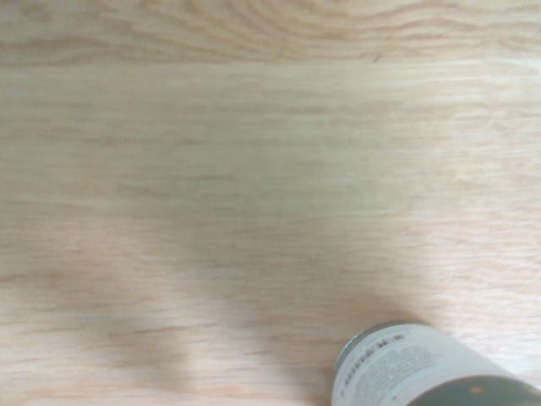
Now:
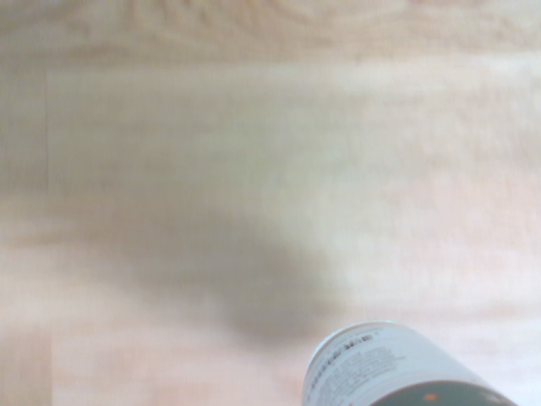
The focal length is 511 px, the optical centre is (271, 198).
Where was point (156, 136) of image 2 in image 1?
[131, 148]
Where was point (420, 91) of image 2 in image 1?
[450, 97]
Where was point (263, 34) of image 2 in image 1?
[261, 24]
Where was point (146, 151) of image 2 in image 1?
[119, 167]
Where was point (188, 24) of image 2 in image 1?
[169, 10]
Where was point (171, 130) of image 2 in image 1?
[148, 141]
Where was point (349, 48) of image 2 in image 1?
[366, 43]
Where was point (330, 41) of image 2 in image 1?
[342, 34]
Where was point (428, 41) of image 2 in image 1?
[461, 36]
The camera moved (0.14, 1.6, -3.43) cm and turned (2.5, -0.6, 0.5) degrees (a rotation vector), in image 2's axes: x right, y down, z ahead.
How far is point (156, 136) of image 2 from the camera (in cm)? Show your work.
In image 1: (131, 148)
Lens distortion: small
Without the rotation = (131, 148) rotated by (-2.5, 0.6, -0.5) degrees = (137, 172)
Parallax in y = 172 − 136 = 36 px
Pixels from centre = 172 − 198 = -26 px
Depth = (focal length × move down − pixels from centre × move ahead) / parallax = (511 × 1.6 − (-26) × (-3.43)) / 36 = (817.6 − 89.18) / 36 = 728.42 / 36 = 20.2 cm
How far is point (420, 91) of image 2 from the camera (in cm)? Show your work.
In image 1: (450, 97)
Lens distortion: small
Without the rotation = (450, 97) rotated by (-2.5, 0.6, -0.5) degrees = (454, 118)
Parallax in x = 454 − 420 = 34 px
Pixels from centre = 454 − 271 = 183 px
Depth = (focal length × move right − pixels from centre × move ahead) / parallax = (511 × 0.14 − 183 × (-3.43)) / 34 = (71.54 − (-627.69)) / 34 = 699.23 / 34 = 20.6 cm
